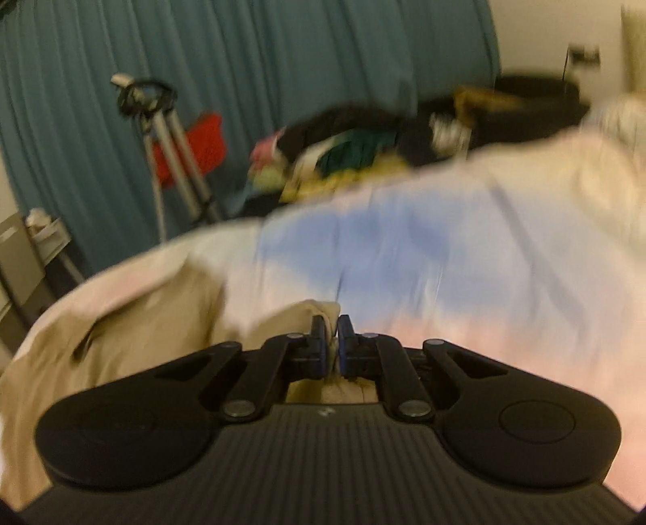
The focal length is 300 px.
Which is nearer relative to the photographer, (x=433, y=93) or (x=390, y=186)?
(x=390, y=186)

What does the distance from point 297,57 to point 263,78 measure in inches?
7.09

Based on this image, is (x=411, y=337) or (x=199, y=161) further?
(x=199, y=161)

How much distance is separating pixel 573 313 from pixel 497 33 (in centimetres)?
181.9

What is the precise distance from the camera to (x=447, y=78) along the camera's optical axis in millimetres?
1269

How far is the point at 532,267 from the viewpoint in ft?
0.807

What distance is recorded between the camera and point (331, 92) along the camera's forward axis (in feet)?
4.031

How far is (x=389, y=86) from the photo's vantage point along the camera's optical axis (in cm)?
124.7

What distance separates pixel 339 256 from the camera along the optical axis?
1.074 ft

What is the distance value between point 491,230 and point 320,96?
3.884 feet

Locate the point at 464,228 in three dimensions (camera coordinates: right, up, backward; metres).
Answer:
(0.152, 0.033, -0.315)

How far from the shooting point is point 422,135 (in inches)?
39.39

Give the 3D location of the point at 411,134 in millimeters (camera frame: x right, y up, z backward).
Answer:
(300, 449, -1003)

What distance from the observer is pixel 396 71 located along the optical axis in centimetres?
121.4

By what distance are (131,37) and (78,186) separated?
2.636 ft

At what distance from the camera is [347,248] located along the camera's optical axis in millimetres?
333

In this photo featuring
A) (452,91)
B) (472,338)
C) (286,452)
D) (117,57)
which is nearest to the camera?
(286,452)

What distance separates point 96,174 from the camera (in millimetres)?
1144

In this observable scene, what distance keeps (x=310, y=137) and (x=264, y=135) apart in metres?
0.371

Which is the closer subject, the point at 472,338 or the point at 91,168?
the point at 472,338

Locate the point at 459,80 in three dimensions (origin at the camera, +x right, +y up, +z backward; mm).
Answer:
(688, 933, -1282)

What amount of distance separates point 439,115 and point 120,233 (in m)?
1.742

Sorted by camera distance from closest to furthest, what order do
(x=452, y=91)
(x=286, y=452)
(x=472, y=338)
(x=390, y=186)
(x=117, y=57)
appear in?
1. (x=286, y=452)
2. (x=472, y=338)
3. (x=390, y=186)
4. (x=117, y=57)
5. (x=452, y=91)
